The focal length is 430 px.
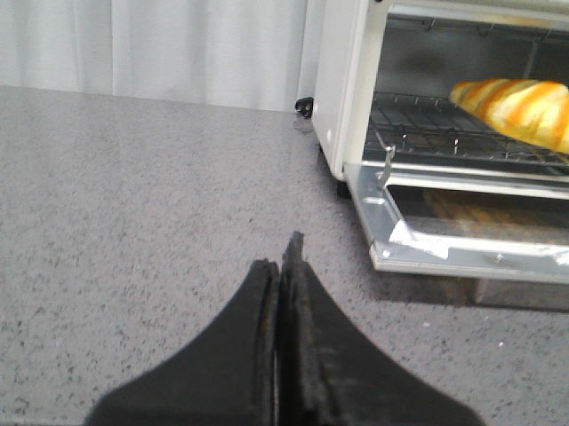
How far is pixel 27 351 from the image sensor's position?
222 mm

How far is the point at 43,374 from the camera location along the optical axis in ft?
0.69

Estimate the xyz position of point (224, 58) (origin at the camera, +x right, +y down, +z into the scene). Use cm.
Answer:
(-10.0, -22.4, 72.3)

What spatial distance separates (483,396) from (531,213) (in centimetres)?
27.6

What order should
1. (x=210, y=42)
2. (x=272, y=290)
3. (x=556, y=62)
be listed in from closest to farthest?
(x=272, y=290) < (x=556, y=62) < (x=210, y=42)

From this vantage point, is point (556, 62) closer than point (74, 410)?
No

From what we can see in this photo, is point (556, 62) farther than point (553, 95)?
Yes

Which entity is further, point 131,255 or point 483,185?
point 483,185

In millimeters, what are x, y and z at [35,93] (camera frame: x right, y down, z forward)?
(-405, -162, 712)

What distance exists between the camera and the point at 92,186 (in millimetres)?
410

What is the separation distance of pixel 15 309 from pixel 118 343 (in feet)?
0.23

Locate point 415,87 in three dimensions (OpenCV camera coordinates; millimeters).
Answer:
(176, -143, 591)

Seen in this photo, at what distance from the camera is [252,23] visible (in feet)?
2.31

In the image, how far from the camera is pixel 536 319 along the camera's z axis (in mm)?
288

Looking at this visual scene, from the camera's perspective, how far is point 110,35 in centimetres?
69.6

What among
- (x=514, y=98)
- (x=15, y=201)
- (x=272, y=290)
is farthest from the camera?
(x=514, y=98)

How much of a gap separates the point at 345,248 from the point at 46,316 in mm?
209

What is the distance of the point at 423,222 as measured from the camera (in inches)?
15.79

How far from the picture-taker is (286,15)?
70.1cm

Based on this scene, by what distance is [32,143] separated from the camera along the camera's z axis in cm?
50.2

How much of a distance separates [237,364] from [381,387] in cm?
2.2

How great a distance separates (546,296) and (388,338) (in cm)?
11.9

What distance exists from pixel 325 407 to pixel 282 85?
2.361ft
